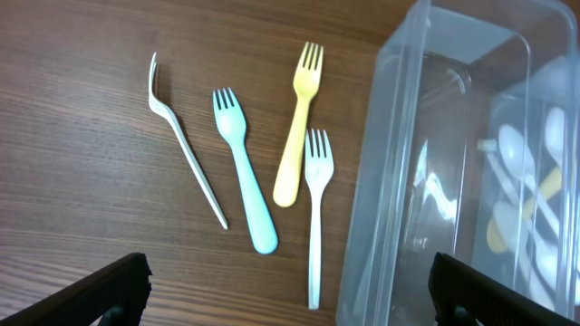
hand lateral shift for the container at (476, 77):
Right 205 mm
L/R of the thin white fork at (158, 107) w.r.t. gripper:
Left
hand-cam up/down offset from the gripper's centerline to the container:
Up 17 mm
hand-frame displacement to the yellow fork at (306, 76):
Right 16 mm, then up 23 mm, then forward 226 mm
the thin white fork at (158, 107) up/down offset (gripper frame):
Up 3 mm
